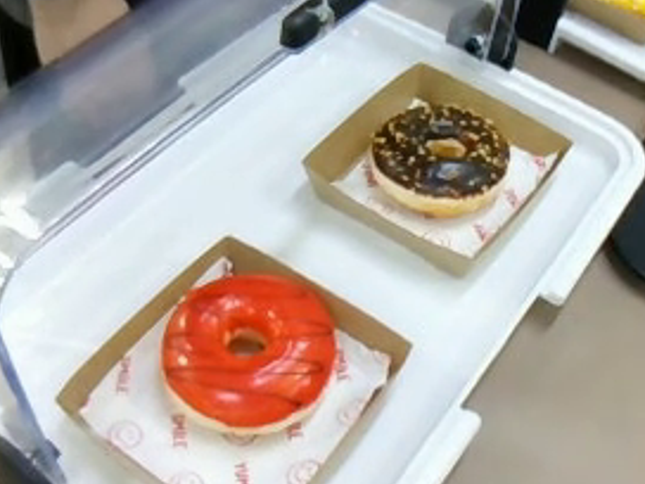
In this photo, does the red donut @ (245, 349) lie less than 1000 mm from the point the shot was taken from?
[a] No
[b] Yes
b
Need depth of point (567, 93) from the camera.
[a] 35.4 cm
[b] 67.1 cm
b
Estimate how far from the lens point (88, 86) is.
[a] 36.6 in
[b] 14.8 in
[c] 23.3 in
b
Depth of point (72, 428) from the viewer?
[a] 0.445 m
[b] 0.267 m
a
